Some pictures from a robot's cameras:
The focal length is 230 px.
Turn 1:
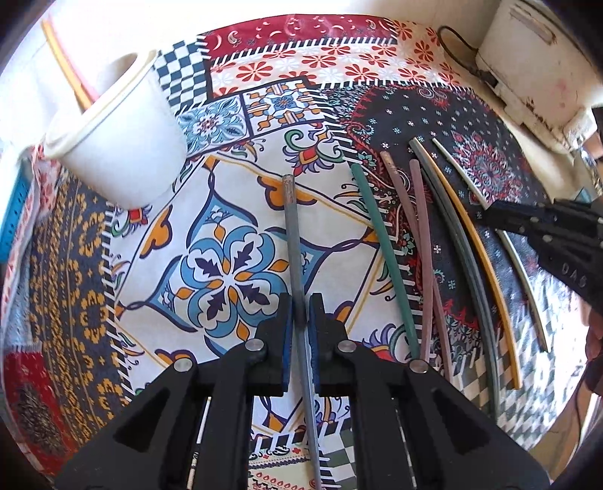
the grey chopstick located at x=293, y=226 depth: 5 inches
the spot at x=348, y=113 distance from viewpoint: 7 inches
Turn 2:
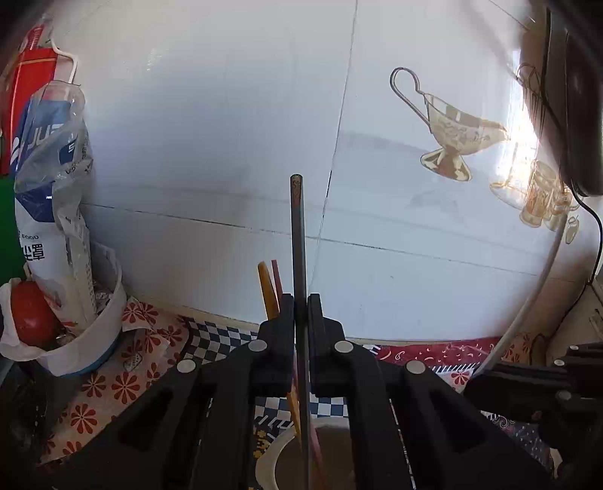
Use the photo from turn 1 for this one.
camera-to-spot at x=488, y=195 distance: 6 inches
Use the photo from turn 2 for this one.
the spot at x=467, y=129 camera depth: 6 inches
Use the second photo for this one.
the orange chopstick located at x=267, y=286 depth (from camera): 5 inches
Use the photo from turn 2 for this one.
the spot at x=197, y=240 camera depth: 9 inches
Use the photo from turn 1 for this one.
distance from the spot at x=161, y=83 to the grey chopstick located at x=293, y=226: 10 inches
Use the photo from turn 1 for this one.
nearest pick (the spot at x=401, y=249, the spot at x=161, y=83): the spot at x=401, y=249
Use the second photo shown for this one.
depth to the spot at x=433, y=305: 9 inches
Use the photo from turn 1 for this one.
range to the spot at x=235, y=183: 6 inches
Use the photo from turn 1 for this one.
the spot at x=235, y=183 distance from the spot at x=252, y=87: 5 inches
